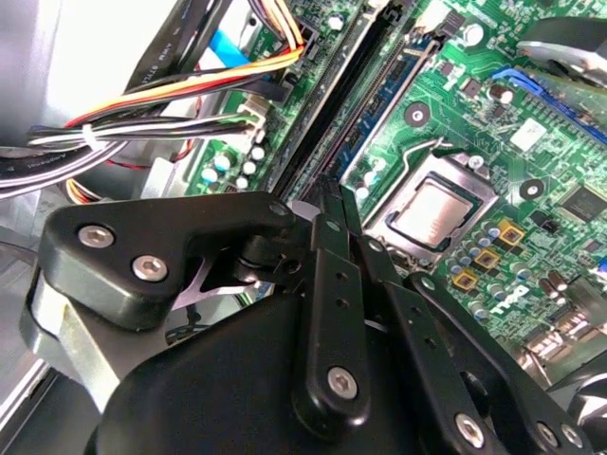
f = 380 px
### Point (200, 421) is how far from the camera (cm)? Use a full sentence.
In camera coordinates, point (200, 421) has a depth of 5.6 centimetres.

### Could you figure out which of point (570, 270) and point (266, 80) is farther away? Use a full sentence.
Depth comparison of point (570, 270) and point (266, 80): the farther is point (570, 270).

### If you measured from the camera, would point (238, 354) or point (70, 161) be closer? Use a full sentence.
Comparing point (238, 354) and point (70, 161), the smaller distance from the camera belongs to point (238, 354).

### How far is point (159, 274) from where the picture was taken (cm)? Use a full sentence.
Point (159, 274) is at a depth of 7.5 centimetres.

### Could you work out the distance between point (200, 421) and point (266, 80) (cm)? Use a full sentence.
The vector from point (200, 421) to point (266, 80) has a length of 11.9 centimetres.

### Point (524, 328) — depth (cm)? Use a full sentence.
The depth at point (524, 328) is 24.4 centimetres.

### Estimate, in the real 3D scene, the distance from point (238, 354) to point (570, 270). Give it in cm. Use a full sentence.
The distance from point (238, 354) to point (570, 270) is 22.5 centimetres.

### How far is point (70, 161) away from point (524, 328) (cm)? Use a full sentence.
The Euclidean distance from point (70, 161) to point (524, 328) measures 27.1 centimetres.

